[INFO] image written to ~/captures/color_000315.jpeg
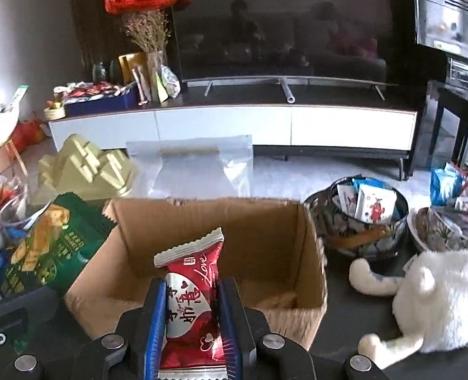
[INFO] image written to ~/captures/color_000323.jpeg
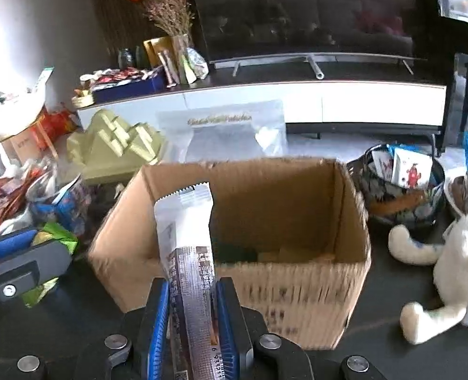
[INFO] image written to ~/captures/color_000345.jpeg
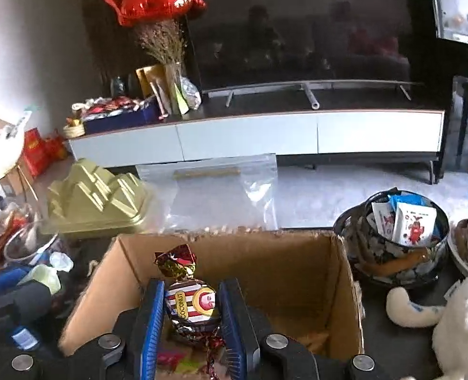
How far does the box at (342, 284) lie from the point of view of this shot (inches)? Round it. 9
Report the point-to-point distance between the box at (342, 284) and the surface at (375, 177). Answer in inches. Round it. 52
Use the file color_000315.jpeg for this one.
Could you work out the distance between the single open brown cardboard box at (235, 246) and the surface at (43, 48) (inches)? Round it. 126
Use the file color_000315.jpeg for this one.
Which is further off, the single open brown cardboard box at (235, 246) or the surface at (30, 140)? surface at (30, 140)
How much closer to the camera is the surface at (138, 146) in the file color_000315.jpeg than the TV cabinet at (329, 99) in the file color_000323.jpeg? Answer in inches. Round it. 32
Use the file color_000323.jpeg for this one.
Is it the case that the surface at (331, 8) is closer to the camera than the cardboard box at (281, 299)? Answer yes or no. No.
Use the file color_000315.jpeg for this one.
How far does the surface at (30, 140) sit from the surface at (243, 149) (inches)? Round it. 100
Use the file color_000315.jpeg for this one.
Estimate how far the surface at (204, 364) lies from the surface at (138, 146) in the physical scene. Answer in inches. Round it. 16
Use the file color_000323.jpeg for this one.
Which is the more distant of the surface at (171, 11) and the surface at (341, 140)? surface at (341, 140)
